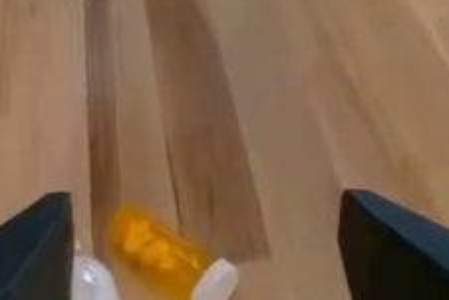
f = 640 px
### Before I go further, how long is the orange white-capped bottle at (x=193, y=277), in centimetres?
6.6 centimetres

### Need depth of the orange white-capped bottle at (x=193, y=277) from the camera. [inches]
11.7 inches

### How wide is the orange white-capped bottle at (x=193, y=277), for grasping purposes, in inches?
1.1 inches

